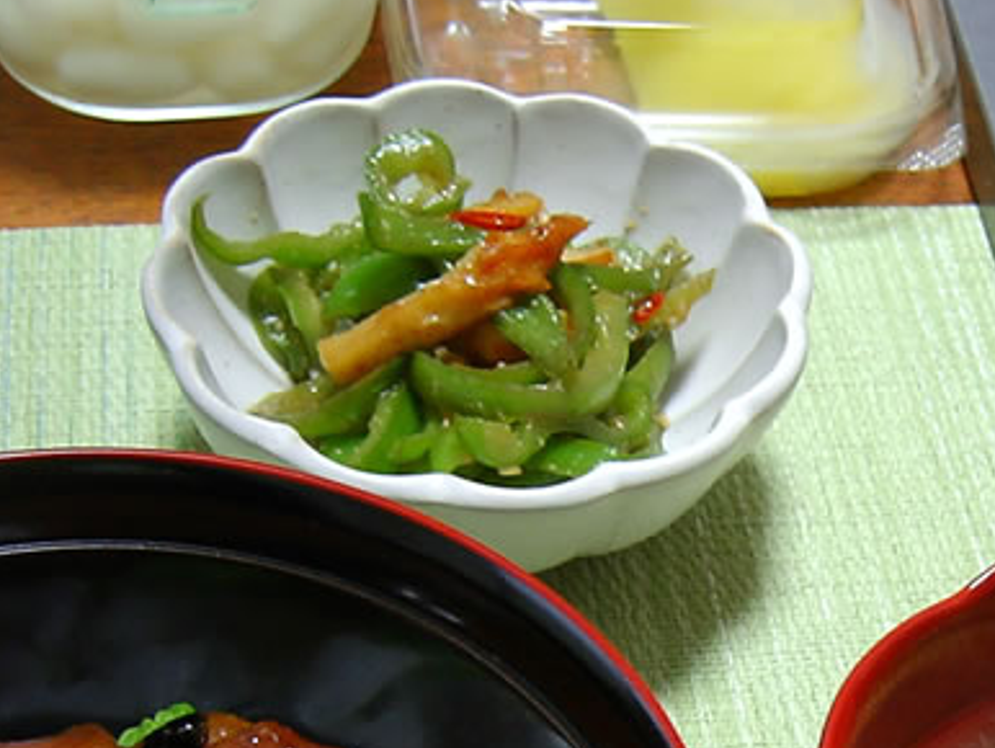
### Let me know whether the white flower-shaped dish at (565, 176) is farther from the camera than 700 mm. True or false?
false

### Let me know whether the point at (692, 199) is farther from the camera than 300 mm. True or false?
true

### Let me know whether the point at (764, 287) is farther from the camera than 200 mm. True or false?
true

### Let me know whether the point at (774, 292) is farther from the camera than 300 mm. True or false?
true

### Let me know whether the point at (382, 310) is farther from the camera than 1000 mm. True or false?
false

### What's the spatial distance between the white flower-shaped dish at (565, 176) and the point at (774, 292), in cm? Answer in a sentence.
The white flower-shaped dish at (565, 176) and the point at (774, 292) sit about 5.3 cm from each other.

